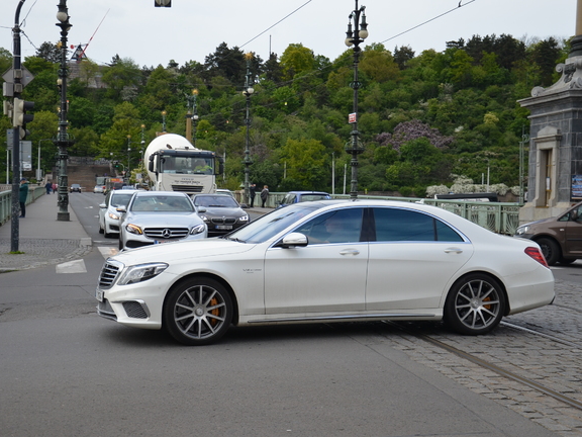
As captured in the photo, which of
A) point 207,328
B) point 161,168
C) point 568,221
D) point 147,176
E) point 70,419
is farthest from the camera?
point 147,176

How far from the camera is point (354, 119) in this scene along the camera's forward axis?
30.0 m

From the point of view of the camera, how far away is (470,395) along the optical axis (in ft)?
18.7

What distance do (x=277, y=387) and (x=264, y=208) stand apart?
47.1 meters

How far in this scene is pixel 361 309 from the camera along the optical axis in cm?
781

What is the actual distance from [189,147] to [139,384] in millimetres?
30148

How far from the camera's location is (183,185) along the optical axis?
107 ft

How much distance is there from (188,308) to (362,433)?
9.74ft

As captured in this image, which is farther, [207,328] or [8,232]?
[8,232]

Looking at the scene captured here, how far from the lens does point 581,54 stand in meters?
24.4

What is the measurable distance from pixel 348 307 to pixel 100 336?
2.57m

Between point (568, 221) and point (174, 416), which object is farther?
point (568, 221)

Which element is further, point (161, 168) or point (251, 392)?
point (161, 168)

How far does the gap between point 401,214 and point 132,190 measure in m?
18.6

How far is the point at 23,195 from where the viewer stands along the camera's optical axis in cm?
3112

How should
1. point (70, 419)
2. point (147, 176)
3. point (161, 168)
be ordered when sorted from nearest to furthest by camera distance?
1. point (70, 419)
2. point (161, 168)
3. point (147, 176)

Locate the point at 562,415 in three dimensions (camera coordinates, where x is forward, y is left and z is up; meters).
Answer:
(5.26, -1.87, -1.36)

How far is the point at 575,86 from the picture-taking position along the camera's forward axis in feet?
76.7

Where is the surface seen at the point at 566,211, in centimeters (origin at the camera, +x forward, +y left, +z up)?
(1696, -613, 15)

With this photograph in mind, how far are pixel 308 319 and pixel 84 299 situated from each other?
4169mm

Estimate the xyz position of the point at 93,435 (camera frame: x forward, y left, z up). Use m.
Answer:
(4.62, 1.21, -1.32)

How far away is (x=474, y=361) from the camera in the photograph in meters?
6.86

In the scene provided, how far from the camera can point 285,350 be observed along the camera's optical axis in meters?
7.25
